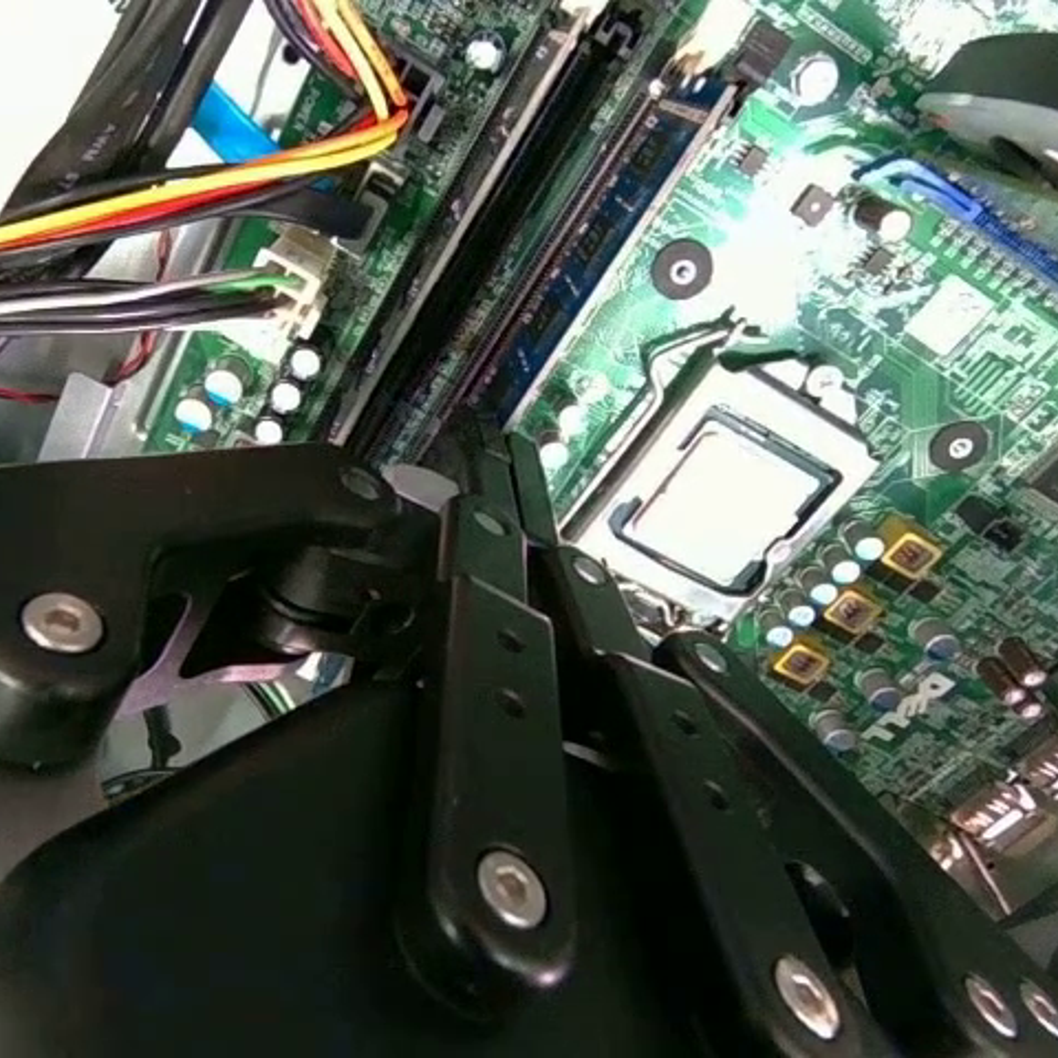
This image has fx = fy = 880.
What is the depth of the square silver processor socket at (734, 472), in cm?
19.5
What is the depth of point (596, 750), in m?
0.099
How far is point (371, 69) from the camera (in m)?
0.126
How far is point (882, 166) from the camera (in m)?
0.149
